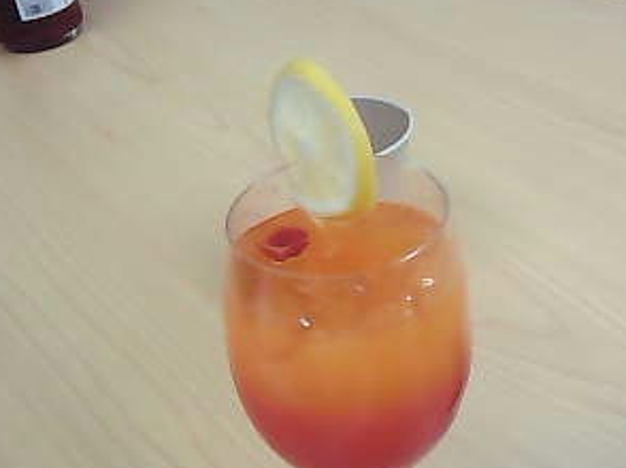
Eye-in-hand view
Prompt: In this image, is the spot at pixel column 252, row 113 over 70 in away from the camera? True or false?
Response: false

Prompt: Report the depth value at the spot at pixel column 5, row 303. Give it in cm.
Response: 59.8 cm

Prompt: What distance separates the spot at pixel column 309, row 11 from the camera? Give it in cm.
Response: 92.0 cm

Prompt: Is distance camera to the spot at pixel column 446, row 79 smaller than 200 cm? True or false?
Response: true

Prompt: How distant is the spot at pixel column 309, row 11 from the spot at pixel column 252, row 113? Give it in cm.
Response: 19.3 cm

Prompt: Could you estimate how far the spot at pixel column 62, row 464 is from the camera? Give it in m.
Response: 0.479 m

